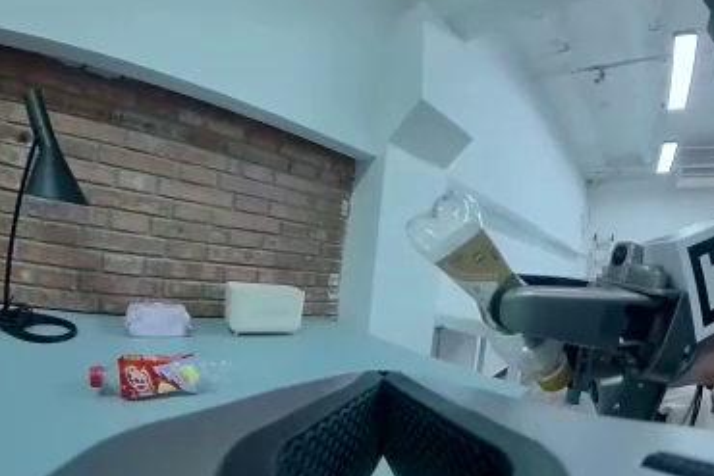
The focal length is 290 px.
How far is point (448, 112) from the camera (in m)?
1.116
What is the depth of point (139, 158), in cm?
66.9
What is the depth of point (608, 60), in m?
2.139
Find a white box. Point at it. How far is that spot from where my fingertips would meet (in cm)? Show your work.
Where the fingertips would meet: pixel (402, 363), depth ≈ 11.0 cm
White box: pixel (255, 307), depth ≈ 71.5 cm
Forward = object depth − fingertip depth = 71.5 − 11.0 = 60.5 cm
Right of the fingertips ≈ -33.8 cm
Down from the fingertips ≈ 15.0 cm
Straight-line distance = √(forward² + right² + down²) = √(60.5² + (-33.8)² + 15.0²) = 70.9 cm
